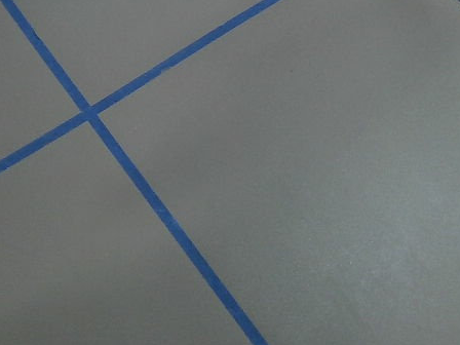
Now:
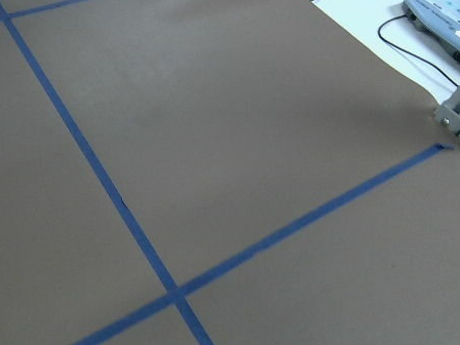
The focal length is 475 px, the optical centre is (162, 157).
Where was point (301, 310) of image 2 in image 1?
[204, 116]
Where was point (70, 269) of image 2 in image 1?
out of view
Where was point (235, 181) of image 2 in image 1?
[146, 2]
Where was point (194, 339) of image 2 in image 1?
[107, 148]
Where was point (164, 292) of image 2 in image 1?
[78, 111]
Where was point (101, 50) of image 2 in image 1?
out of view
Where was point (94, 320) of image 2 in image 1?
[16, 141]
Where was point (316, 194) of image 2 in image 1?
[226, 9]
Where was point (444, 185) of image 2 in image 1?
out of view
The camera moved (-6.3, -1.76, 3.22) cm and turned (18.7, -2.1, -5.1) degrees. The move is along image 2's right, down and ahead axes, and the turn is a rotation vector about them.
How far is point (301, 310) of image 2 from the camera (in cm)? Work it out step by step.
Same point in image 1: (204, 116)
Lens distortion: small
Without the rotation = (204, 116) rotated by (-18.7, 2.1, 5.1) degrees = (220, 278)
Parallax in x = 220 − 301 = -81 px
Pixels from centre = 220 − 162 = 58 px
Depth = (focal length × move right − pixels from centre × move ahead) / parallax = (475 × (-6.3) − 58 × 3.22) / (-81) = (-2992.5 − 186.76) / (-81) = -3179.26 / (-81) = 39.3 cm
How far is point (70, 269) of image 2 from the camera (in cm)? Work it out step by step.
Same point in image 1: out of view, so can't triangulate
Estimated depth ≈ 38.8 cm
